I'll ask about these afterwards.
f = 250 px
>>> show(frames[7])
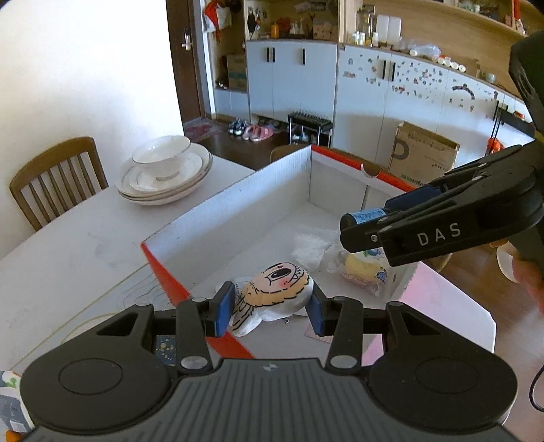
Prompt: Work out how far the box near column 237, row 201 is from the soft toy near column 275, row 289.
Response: 7.7 inches.

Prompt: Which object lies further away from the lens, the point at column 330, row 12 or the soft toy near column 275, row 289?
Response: The point at column 330, row 12.

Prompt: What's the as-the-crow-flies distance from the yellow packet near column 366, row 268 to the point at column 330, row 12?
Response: 88.7 inches.

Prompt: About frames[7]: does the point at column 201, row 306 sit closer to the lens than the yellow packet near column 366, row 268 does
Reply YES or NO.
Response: YES.

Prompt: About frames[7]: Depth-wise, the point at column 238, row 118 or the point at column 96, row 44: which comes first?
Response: The point at column 96, row 44.

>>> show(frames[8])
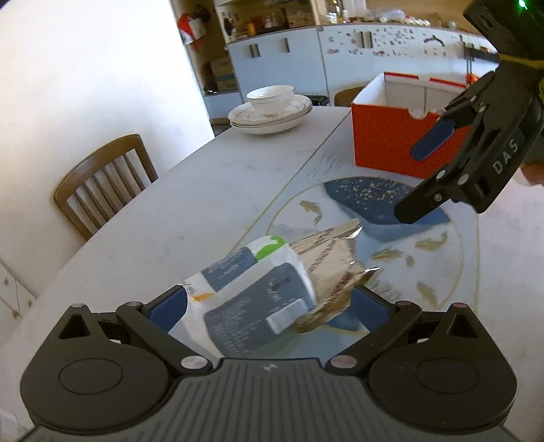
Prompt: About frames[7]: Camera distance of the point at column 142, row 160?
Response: 16.0 inches.

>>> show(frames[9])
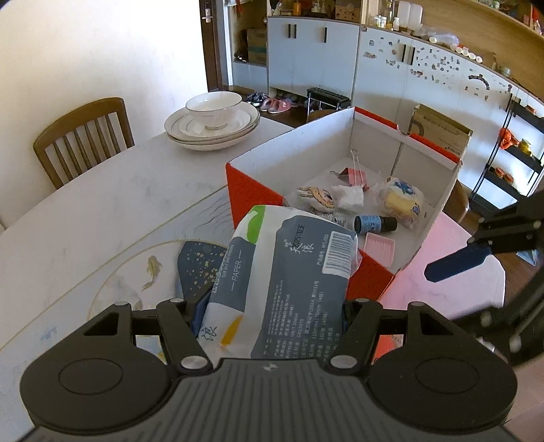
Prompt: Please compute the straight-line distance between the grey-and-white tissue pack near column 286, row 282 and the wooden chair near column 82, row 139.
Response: 45.2 inches.

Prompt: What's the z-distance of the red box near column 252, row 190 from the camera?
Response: 10.1 inches.

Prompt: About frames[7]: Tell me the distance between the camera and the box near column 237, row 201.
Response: 11.9 inches.

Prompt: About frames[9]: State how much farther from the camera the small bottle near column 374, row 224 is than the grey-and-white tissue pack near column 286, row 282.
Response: 8.4 inches.

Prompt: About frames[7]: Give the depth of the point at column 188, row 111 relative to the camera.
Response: 108.2 inches.

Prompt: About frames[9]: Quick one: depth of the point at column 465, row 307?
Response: 9.8 inches.

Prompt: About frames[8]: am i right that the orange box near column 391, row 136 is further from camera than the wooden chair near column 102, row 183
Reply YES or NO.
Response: NO.

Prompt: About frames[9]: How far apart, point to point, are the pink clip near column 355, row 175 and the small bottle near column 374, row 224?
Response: 3.7 inches.

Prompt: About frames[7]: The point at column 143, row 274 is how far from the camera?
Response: 12.8 inches.

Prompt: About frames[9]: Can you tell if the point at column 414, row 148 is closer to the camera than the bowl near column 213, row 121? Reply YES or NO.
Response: YES.

